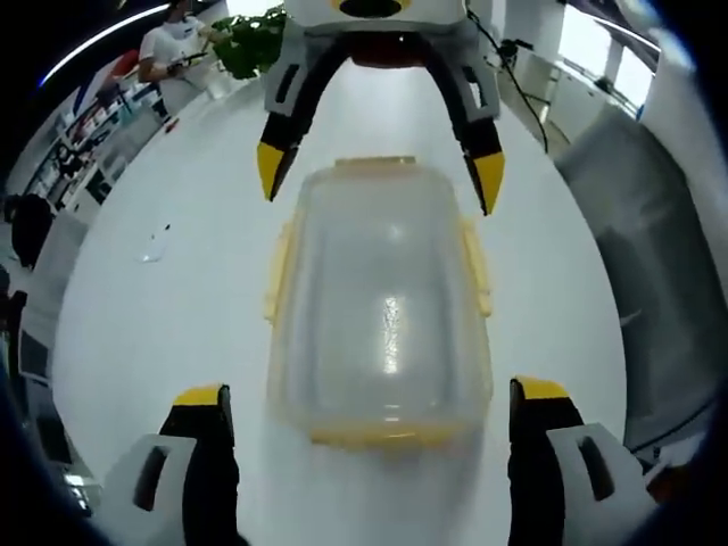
[request] The white table seen at (172, 319) or the surface at (490, 90): which one is nearer the camera? Return JSON.
[reply] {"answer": "surface at (490, 90)"}
[request] Can you tell how far the surface at (298, 451) is from the camera? Use cm. Return JSON.
[reply] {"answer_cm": 14.0}
[request] The surface at (240, 108) — depth? Use cm. Return JSON.
[reply] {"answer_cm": 43.7}
[request] Along the viewing direction, how far away is the surface at (199, 259)? Use cm. Return JSON.
[reply] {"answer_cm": 22.5}
[request] Is the surface at (403, 438) less than 8 centimeters from the camera? Return JSON.
[reply] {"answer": false}
[request] From the camera's point of view, which is nearer: the surface at (569, 190) or the surface at (309, 435)? Return JSON.
[reply] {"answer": "surface at (309, 435)"}
[request] So how far is the surface at (309, 435) from the surface at (298, 451)? Use cm. Return JSON.
[reply] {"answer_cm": 1.8}
